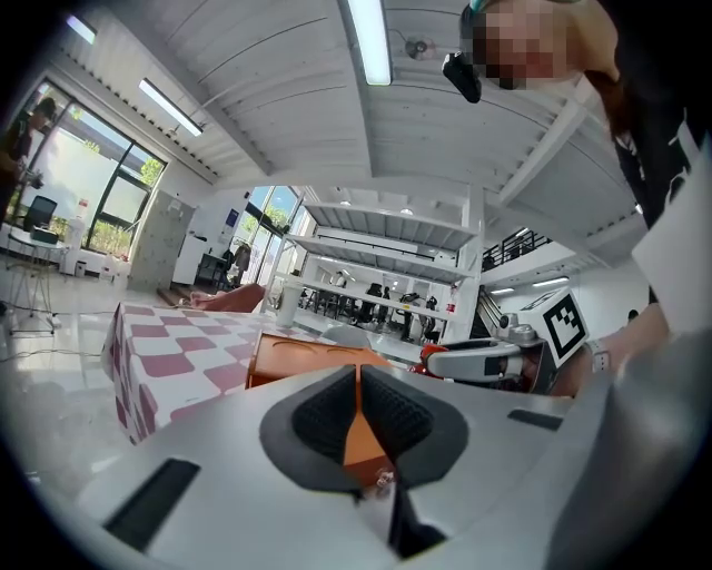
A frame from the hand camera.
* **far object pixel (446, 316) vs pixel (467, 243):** pixel (467, 243)
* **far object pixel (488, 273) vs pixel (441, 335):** pixel (488, 273)
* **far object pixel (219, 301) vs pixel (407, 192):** pixel (407, 192)
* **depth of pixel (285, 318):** 0.65 m
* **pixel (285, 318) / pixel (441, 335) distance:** 1.88 m
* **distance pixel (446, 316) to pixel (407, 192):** 1.78 m
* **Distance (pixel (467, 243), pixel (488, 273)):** 4.64 m
